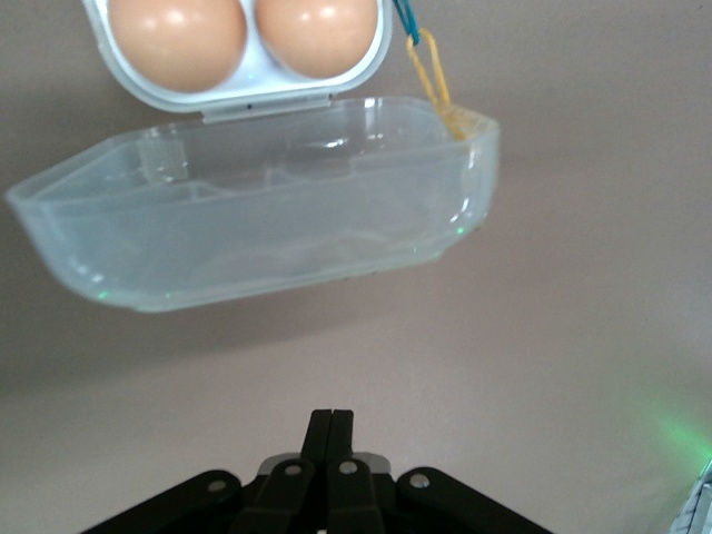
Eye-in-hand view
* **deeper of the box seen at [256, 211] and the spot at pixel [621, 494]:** spot at pixel [621, 494]
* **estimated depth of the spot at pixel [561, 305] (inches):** 12
